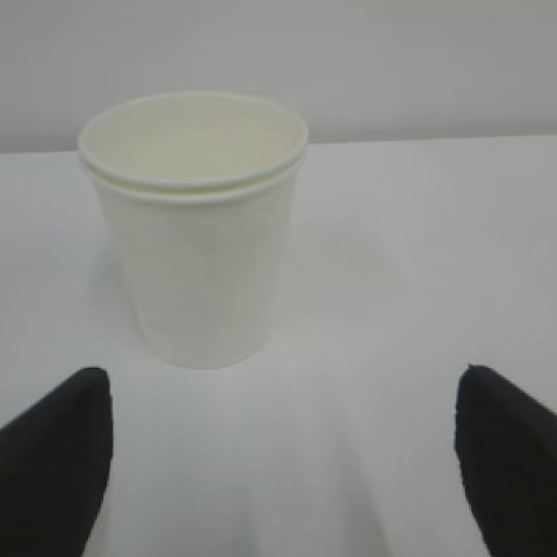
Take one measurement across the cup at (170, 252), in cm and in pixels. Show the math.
True size ~ 9.8 cm
Endpoints: (152, 349), (202, 93)
Size in pixels = sqrt((202 - 152)**2 + (349 - 93)**2) = 261 px
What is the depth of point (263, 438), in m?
0.191
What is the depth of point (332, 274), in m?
0.265
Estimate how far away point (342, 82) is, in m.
0.384
